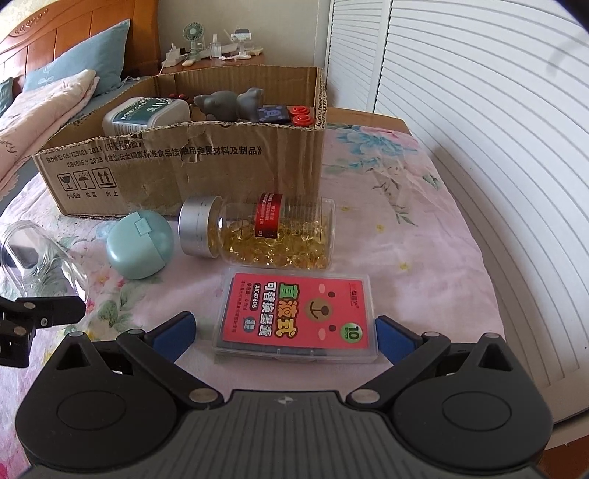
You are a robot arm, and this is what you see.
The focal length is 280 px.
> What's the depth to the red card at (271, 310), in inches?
about 6 in
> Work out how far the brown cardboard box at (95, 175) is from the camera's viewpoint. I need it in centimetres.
about 17 cm
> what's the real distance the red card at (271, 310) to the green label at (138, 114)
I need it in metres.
about 0.23 m
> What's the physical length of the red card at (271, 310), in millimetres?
about 78 mm
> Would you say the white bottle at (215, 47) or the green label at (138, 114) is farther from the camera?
the white bottle
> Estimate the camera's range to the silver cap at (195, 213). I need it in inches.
about 6 in
